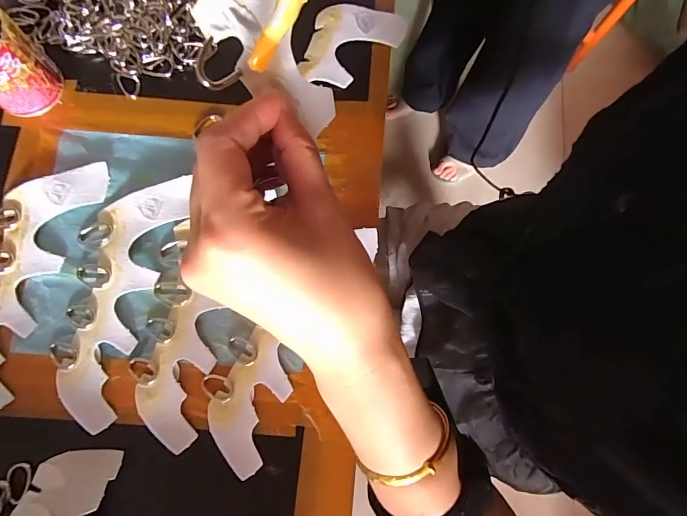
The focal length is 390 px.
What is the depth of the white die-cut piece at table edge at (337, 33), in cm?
39.0
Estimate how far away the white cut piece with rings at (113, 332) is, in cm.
33.2
